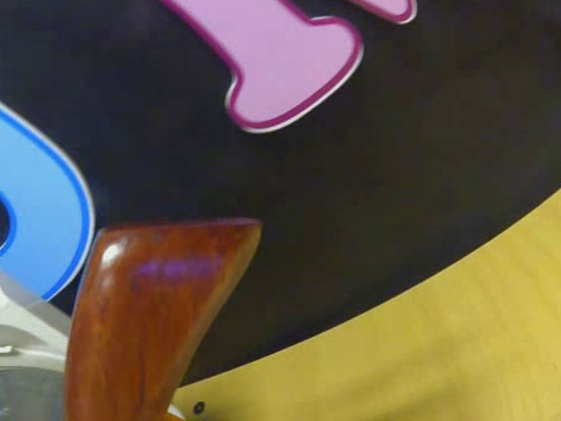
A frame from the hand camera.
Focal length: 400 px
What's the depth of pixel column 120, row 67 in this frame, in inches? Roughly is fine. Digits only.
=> 9
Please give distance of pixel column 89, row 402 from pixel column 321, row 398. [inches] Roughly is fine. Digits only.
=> 18
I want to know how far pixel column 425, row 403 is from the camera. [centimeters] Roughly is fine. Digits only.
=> 37
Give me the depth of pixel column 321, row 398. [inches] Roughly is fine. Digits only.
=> 18
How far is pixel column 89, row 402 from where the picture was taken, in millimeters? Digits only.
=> 65
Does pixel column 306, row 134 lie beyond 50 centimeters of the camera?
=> Nope.
